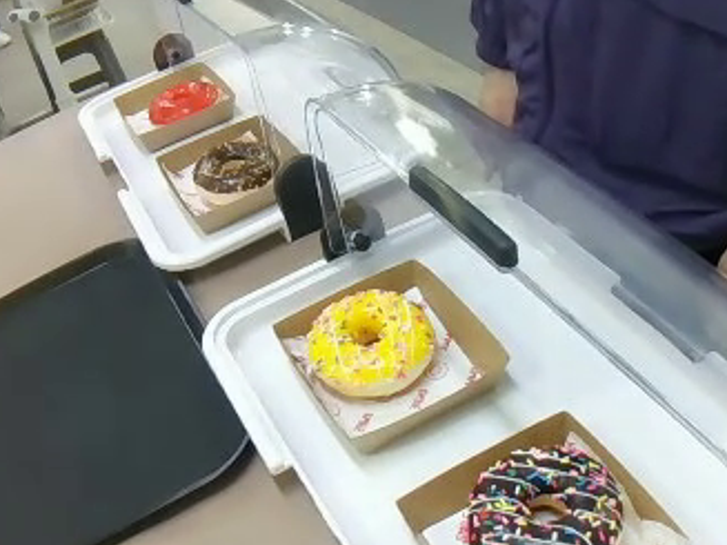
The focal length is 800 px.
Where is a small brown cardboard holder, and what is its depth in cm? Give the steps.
Position in the image: (470, 348)
Edges: (311, 393), (469, 310)
Size in the image = √((469 − 311)² + (393 − 310)²) = 178 px
Real size ≈ 13.2 cm
Distance = focal length × real size / size in the image = 800 × 13.2 / 178 = 59.3 cm
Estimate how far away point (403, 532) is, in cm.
49.8
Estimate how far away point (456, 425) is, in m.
0.558
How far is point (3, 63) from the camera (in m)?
2.917
